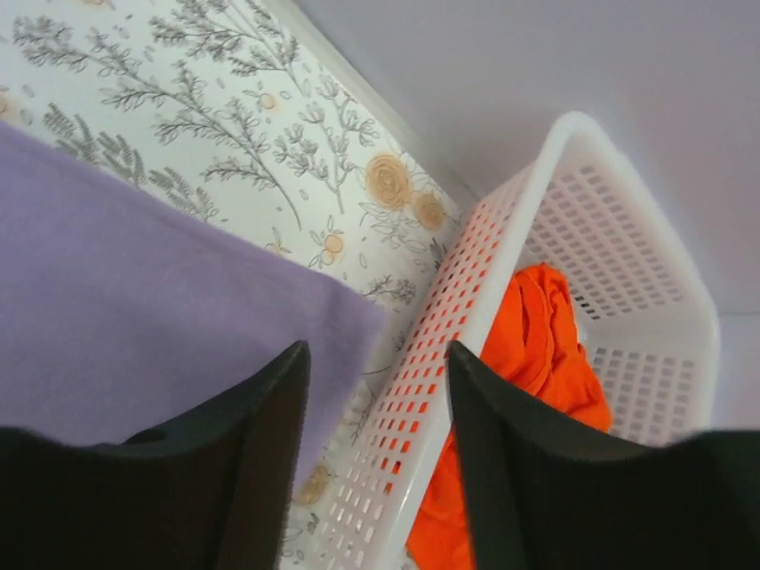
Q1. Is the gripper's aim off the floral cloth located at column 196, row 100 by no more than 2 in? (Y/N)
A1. N

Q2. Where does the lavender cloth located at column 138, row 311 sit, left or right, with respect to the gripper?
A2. Left!

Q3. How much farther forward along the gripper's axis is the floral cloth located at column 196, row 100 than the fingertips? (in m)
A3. Approximately 0.162 m.

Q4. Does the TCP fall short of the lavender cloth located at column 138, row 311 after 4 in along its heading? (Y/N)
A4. N

